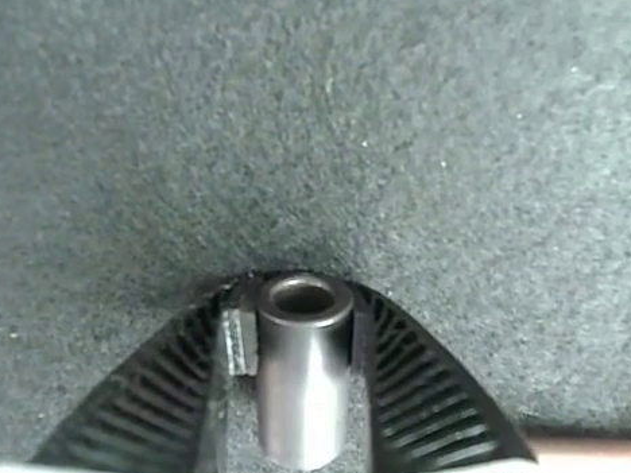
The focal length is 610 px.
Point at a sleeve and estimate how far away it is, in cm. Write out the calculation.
Pixel: (304, 390)
Opposite edges: (298, 469), (307, 274)
Apparent span = sqrt((307 - 298)^2 + (469 - 274)^2) = 195 px
Physical span: about 4.1 cm
Depth = focal length * physical span / apparent span = 610 * 4.1 / 195 = 12.8 cm
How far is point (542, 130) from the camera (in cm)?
12.4
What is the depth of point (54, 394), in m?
0.142
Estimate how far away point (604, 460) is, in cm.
15.5
